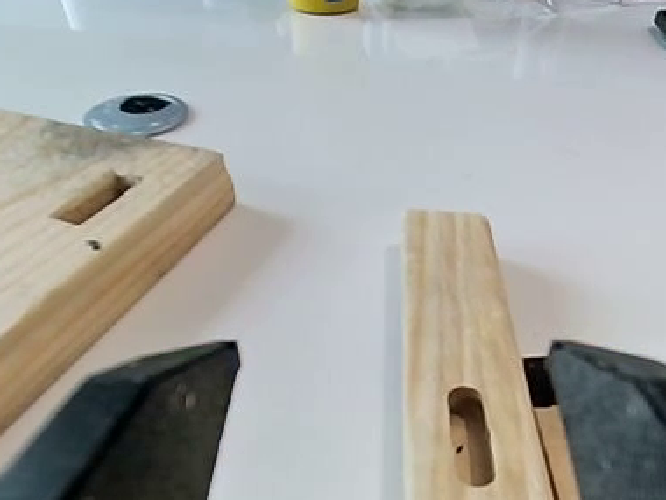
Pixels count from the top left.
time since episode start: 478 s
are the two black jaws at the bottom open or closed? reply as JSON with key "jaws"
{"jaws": "open"}

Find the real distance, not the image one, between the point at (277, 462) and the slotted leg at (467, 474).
55 mm

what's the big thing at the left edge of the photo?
wooden board with a slot

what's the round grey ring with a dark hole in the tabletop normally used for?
routing cables through the table

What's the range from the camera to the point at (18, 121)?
278 mm

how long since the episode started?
It's been 478 s since the episode started.

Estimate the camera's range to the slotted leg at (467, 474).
125 mm

